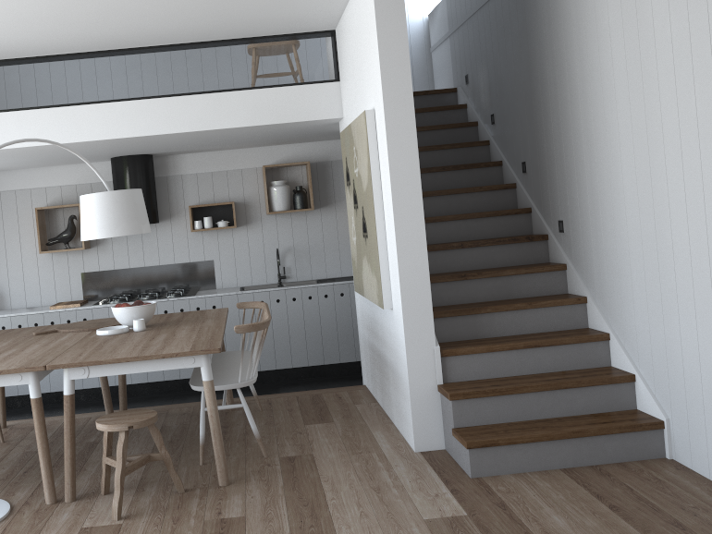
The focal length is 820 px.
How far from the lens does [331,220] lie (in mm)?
8342

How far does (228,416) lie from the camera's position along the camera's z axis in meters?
5.98

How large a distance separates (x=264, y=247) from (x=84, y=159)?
344 cm

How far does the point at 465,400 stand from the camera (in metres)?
4.56

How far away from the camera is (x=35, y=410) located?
14.1 ft

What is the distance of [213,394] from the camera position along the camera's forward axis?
4.41 metres

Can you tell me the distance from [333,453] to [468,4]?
13.3 feet

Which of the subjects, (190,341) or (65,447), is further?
(190,341)

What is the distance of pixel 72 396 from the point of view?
4.32 meters

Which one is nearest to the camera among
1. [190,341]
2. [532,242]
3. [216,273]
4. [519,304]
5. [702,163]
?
[702,163]

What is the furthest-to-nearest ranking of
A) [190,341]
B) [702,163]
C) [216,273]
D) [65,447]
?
[216,273], [190,341], [65,447], [702,163]

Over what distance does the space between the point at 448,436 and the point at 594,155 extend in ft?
6.00

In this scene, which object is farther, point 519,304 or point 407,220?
point 519,304

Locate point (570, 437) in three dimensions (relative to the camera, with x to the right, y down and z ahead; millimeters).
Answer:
(1081, 864, 4347)

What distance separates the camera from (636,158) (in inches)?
173

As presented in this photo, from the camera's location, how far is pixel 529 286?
543cm

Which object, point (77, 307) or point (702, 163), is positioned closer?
point (702, 163)

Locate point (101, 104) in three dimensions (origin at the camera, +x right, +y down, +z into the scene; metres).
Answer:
(-1.98, -1.26, 6.14)

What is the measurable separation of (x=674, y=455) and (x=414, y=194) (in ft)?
6.21

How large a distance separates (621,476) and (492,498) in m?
0.68

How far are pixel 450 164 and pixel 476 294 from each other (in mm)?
1667

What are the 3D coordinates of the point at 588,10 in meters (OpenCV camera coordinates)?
(1.31, -1.46, 4.75)

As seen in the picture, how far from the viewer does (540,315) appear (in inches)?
204
